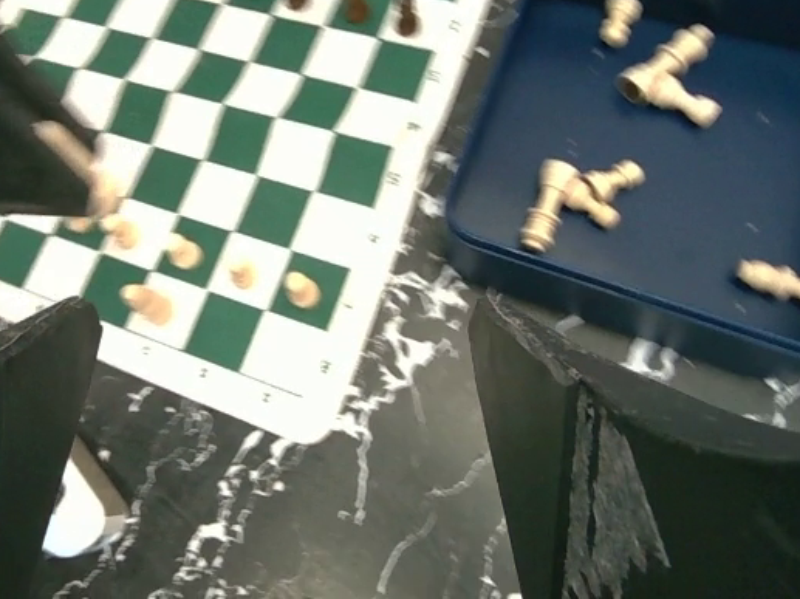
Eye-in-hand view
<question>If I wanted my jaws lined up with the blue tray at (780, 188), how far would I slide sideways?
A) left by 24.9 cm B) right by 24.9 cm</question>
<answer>B</answer>
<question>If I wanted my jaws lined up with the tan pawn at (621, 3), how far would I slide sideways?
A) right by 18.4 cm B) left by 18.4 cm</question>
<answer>A</answer>
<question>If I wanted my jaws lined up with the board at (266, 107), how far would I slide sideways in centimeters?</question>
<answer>left by 1.9 cm</answer>
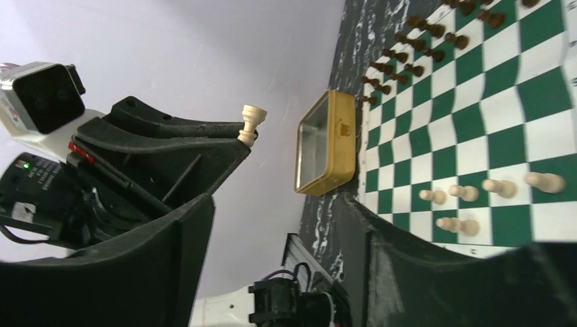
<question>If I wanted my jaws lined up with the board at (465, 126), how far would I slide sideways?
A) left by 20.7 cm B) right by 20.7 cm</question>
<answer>B</answer>
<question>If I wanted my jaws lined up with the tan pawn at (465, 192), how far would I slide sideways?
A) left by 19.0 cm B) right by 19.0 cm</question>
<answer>B</answer>
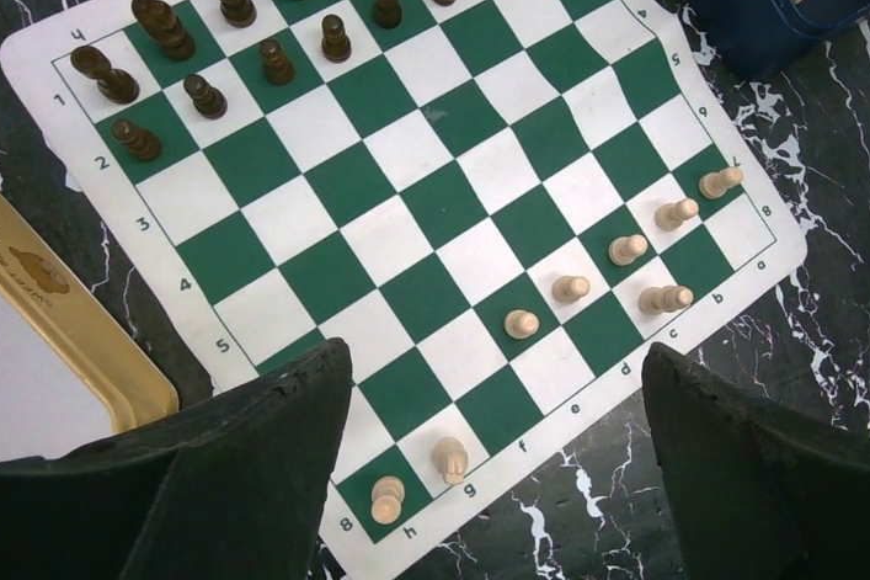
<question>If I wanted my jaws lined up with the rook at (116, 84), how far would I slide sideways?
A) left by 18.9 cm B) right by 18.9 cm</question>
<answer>A</answer>
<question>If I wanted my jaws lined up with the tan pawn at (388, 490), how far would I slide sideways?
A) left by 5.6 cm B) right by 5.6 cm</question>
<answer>A</answer>
